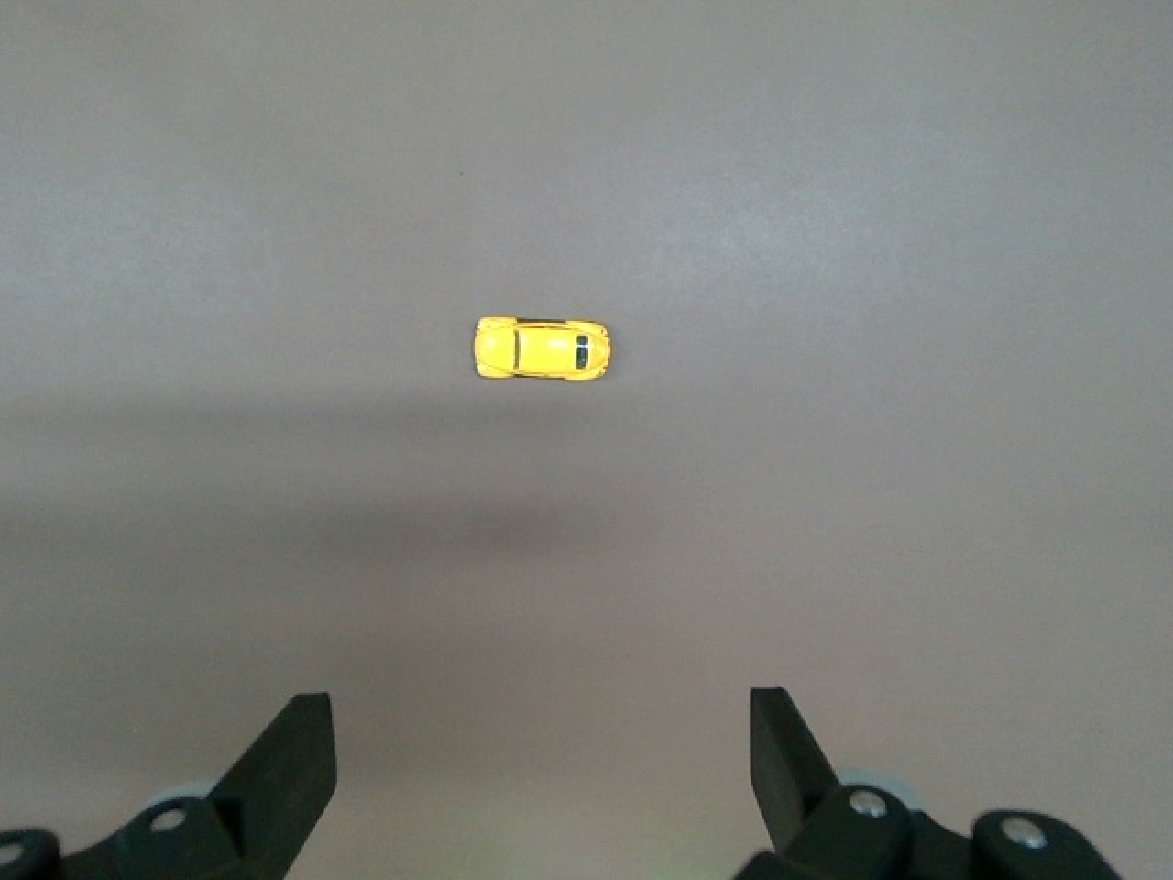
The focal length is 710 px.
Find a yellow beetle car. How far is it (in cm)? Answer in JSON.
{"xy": [543, 351], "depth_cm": 53.2}
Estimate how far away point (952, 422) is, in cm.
56.0
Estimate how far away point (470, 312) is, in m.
0.567
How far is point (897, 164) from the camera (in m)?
0.530
